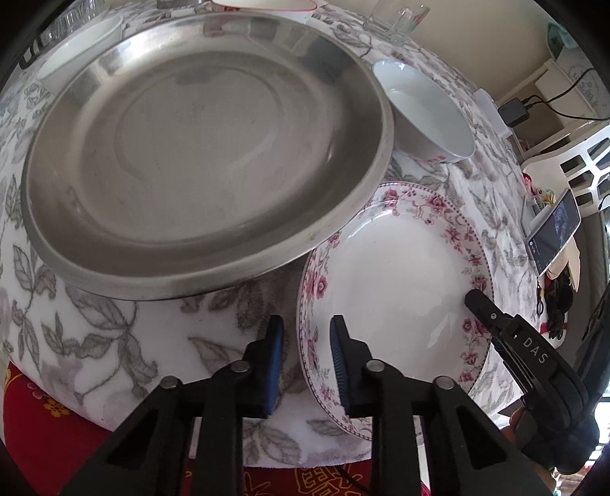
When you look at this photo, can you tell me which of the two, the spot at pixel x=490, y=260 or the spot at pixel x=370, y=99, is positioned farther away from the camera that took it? spot at pixel x=490, y=260
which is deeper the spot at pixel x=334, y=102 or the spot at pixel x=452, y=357 spot at pixel x=452, y=357
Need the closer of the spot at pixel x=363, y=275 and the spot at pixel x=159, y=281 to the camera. spot at pixel x=159, y=281
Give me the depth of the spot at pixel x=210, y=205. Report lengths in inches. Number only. 4.3
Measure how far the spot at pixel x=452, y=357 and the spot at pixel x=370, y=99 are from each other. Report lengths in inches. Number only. 8.2
